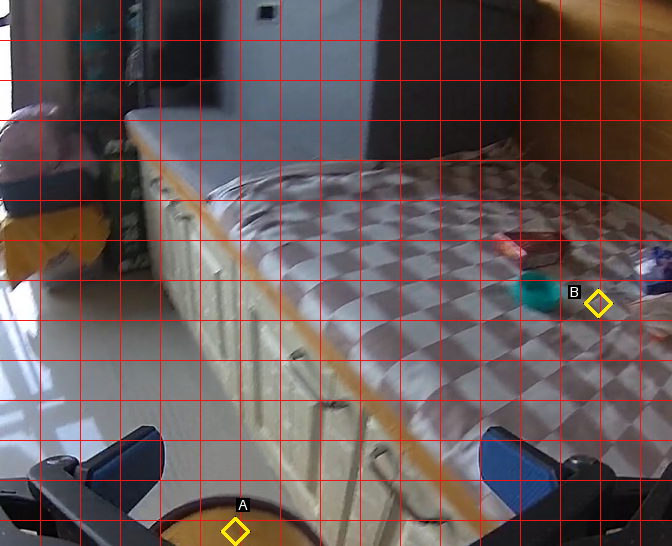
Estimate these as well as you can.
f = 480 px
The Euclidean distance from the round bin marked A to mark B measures 527 mm.
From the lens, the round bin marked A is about 554 mm away.
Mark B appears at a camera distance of 460 mm.
